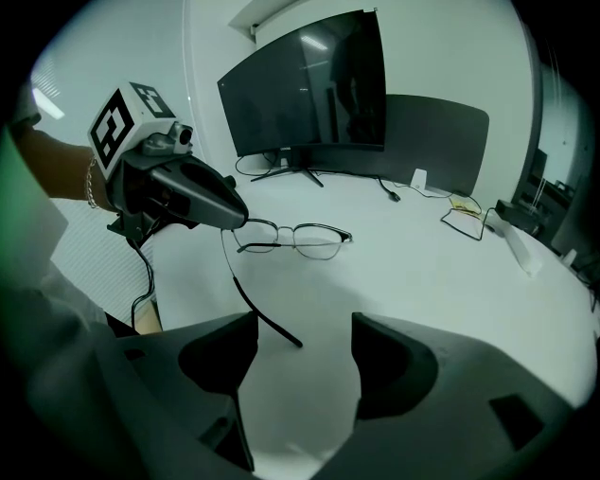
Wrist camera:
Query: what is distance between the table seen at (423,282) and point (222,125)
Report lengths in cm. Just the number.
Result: 104.9
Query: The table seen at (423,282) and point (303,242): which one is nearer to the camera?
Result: table seen at (423,282)
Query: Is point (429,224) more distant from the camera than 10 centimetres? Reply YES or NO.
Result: YES
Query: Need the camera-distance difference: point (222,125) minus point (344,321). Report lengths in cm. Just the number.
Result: 52.1
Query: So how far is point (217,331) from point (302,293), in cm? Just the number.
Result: 10.9
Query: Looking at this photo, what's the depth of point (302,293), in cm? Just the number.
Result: 15.2
